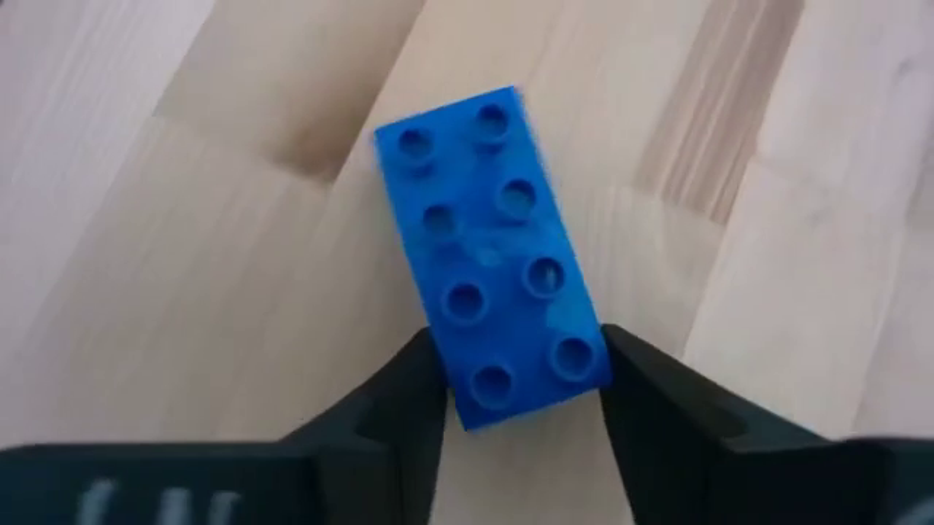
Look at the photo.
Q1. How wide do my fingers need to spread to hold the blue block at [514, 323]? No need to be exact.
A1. Approximately 1 in.

